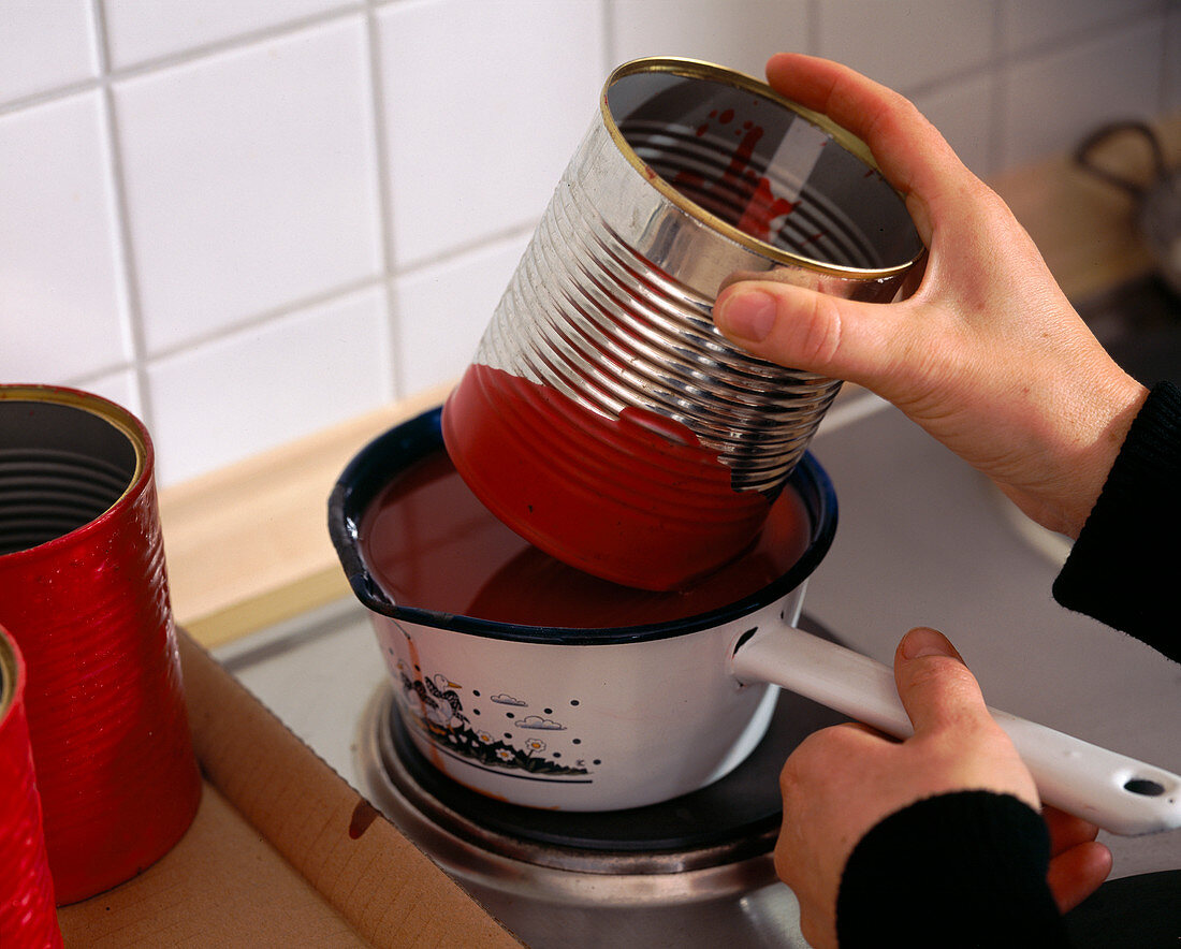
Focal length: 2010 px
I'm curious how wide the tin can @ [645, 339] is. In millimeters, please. Approximately 98 mm.
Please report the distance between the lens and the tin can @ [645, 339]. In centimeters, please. I'd estimate 55.1 cm.
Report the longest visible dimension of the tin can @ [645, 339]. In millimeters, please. I'd say 147 mm.
